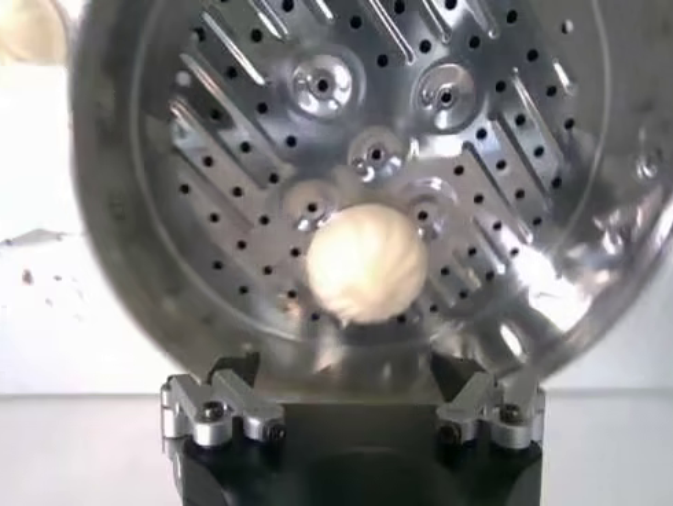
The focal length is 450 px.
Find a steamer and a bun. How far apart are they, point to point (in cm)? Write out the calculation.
Steamer: pixel (595, 263), depth ~ 26.3 cm
Bun: pixel (364, 264), depth ~ 26.1 cm
Gap in the image plane ~ 13.6 cm
Depth gap = 26.3 - 26.1 = 0.2 cm
Total distance = sqrt(gap in the image plane**2 + depth gap**2) = sqrt(13.6**2 + 0.2**2) = 13.6 cm
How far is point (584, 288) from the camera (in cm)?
26.1
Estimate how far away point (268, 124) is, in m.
0.262
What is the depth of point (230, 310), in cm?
31.2
